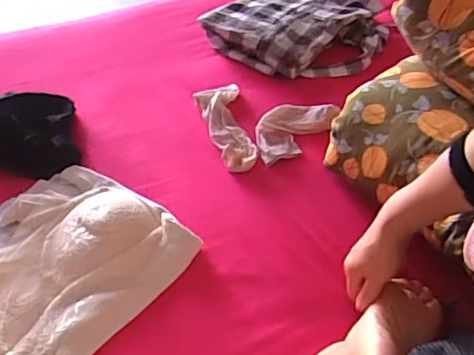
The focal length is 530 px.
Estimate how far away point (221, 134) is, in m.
0.777
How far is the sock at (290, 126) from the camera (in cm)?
78.3
